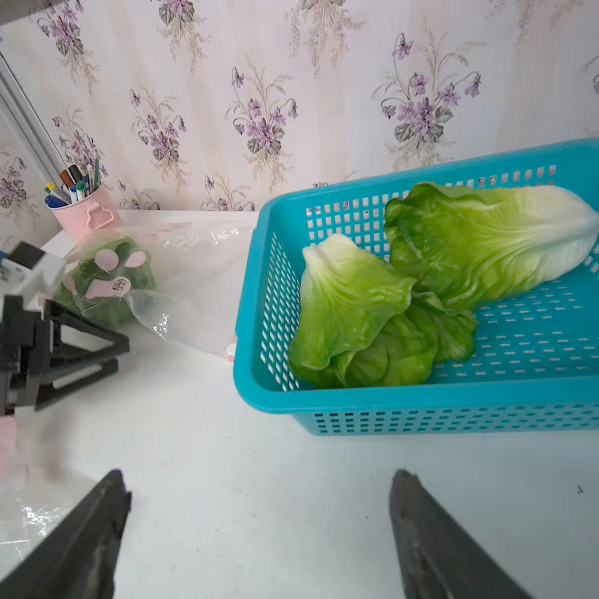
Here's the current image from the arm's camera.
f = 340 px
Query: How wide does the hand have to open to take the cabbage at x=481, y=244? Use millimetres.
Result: 98 millimetres
